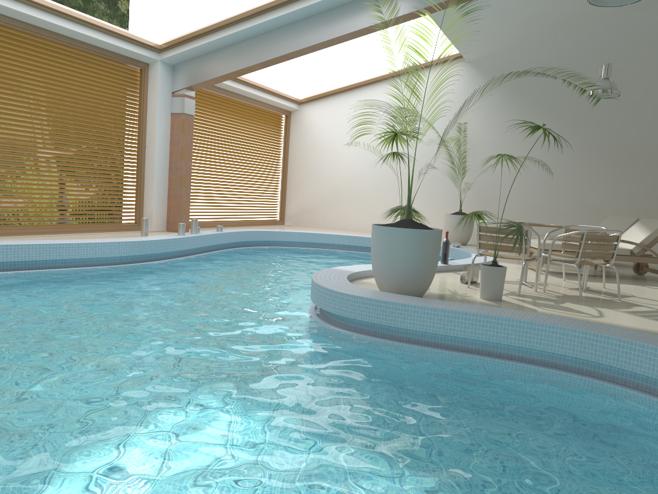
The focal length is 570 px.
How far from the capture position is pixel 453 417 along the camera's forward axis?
3094 mm

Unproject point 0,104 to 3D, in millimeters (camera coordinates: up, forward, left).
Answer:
(2016, 8069, 4654)

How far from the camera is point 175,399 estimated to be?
307cm

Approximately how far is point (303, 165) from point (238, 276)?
794 centimetres

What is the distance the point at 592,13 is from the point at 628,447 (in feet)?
35.1

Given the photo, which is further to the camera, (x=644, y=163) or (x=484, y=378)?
(x=644, y=163)

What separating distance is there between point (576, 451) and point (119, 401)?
232 centimetres

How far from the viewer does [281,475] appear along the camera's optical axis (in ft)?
7.65

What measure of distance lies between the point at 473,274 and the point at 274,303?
233 centimetres

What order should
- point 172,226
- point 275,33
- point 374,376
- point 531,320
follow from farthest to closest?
1. point 172,226
2. point 275,33
3. point 531,320
4. point 374,376

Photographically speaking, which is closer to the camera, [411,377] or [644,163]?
[411,377]

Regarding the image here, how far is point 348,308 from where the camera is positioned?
15.8 ft

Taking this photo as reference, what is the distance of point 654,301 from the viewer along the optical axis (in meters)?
6.07

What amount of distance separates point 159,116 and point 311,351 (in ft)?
24.4

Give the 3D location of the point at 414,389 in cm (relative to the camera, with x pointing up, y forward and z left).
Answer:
(-87, 350, -52)

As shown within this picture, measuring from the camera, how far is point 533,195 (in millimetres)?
12672

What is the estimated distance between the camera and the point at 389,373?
3.79m

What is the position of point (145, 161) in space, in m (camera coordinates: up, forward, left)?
(1.55, 10.37, 3.34)

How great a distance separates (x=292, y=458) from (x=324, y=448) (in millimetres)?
183

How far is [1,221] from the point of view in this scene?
820cm

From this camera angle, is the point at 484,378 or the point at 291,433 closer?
the point at 291,433

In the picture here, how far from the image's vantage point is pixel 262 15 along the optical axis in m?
9.19

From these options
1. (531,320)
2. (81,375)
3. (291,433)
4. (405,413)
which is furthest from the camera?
(531,320)
